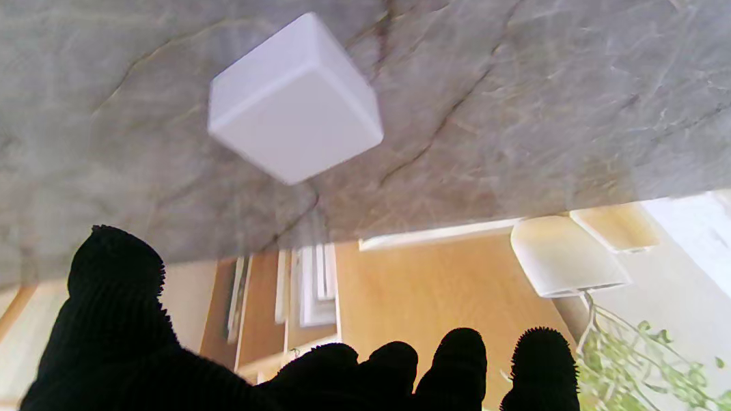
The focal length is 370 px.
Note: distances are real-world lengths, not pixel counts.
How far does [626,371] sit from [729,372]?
6.2 cm

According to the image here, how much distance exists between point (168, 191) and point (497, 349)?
24.9 centimetres

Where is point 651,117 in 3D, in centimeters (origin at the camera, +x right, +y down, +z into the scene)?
(17.4, -5.3, 24.5)

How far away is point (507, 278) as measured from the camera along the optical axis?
30.5cm

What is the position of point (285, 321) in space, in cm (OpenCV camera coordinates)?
(-6.4, 9.3, 28.8)

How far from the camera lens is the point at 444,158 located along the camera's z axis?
249 millimetres

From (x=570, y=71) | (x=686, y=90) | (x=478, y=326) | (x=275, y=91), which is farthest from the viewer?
(x=478, y=326)

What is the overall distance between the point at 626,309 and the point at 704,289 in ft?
0.20

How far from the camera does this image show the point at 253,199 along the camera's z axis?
258mm

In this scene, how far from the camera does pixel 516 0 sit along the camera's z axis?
0.16 meters

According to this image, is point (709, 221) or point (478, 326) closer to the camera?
point (478, 326)

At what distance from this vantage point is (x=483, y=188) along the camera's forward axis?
0.952 ft

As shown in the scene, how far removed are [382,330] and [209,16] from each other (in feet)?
0.74

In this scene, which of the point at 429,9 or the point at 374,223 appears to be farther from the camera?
the point at 374,223

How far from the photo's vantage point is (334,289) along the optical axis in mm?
307

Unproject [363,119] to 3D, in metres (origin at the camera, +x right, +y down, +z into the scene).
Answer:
(-0.001, -0.038, 0.167)

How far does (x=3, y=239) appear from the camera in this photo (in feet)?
0.84

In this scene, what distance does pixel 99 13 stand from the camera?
0.14 meters

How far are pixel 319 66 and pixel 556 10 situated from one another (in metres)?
0.11

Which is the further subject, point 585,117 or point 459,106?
point 585,117

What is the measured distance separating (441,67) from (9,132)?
0.716 feet

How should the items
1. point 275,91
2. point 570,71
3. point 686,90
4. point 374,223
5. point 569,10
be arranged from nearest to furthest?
point 275,91 < point 569,10 < point 570,71 < point 686,90 < point 374,223

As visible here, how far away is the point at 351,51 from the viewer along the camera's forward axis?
169 mm
